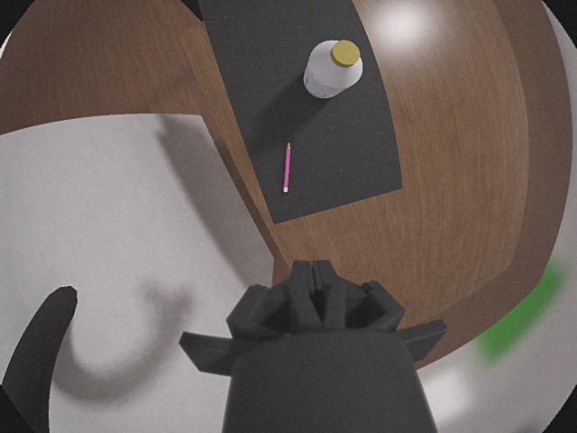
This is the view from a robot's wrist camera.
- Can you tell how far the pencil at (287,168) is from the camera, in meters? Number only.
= 0.359
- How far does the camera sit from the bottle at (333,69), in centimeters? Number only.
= 18.9
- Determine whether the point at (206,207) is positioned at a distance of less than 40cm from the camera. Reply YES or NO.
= NO.
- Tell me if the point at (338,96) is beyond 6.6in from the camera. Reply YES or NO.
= YES.
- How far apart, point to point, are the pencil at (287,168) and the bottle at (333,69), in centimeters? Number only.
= 19.6
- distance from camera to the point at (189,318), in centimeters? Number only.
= 47.3
